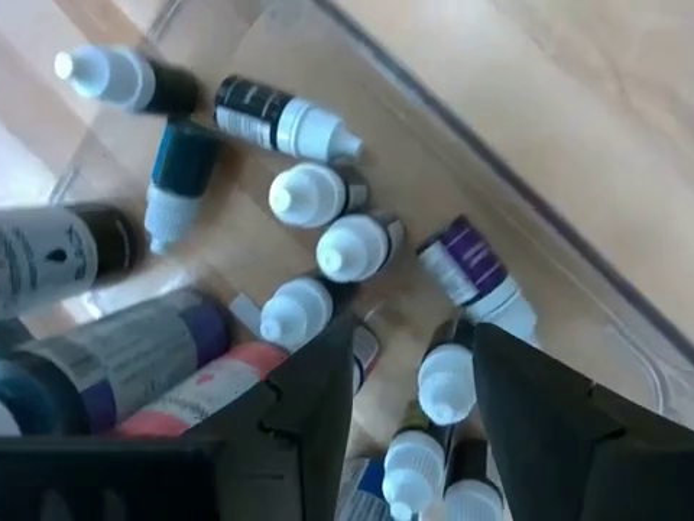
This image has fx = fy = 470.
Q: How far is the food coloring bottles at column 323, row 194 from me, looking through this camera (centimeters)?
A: Its depth is about 12.8 centimeters.
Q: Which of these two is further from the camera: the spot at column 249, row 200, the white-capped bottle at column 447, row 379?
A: I'd go with the spot at column 249, row 200.
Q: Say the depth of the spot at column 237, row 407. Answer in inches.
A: About 2.6 inches.
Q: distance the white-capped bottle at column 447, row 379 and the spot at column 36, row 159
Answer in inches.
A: Estimated: 7.6 inches.
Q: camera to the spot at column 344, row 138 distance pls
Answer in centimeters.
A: It's 14.5 centimeters away.
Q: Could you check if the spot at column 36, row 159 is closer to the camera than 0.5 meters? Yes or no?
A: Yes.
